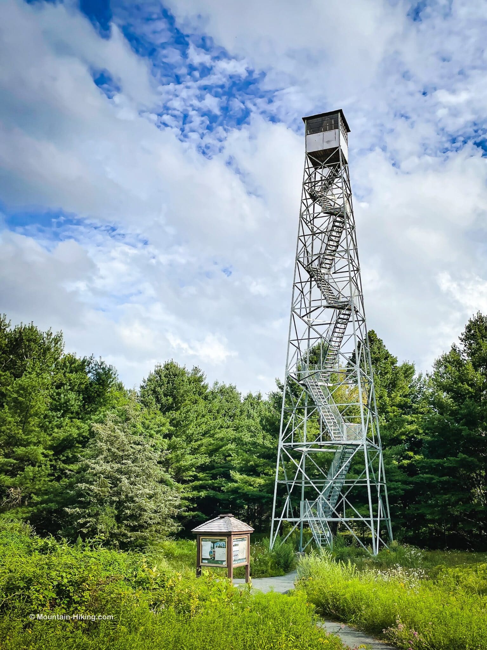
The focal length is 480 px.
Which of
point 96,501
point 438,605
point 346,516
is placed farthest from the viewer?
point 346,516

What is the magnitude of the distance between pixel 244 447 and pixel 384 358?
13263mm

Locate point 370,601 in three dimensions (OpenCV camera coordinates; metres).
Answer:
(2.86, 6.23, 10.91)

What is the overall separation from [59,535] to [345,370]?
1834cm

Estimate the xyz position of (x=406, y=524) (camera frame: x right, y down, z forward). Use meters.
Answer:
(10.44, 12.76, 31.03)

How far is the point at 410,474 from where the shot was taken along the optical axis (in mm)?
31875

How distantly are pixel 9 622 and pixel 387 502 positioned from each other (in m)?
20.3

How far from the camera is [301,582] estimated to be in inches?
566

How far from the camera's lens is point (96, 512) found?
66.5 feet

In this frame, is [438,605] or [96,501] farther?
[96,501]

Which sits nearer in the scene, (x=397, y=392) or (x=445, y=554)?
(x=445, y=554)

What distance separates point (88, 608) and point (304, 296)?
1854 cm

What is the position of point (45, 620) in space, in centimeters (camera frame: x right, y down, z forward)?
(-310, 462, 757)

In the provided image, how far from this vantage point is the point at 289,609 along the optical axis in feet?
28.2

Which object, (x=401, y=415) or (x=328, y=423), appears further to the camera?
(x=401, y=415)

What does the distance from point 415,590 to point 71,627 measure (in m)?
8.48

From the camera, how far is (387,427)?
102 ft

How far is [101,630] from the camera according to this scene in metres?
7.37

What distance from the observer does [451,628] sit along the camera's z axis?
27.2 ft

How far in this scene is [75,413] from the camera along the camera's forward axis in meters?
31.4

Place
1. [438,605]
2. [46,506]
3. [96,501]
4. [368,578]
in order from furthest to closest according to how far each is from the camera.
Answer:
[46,506]
[96,501]
[368,578]
[438,605]

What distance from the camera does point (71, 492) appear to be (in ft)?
71.3

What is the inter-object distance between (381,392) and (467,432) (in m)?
10.4
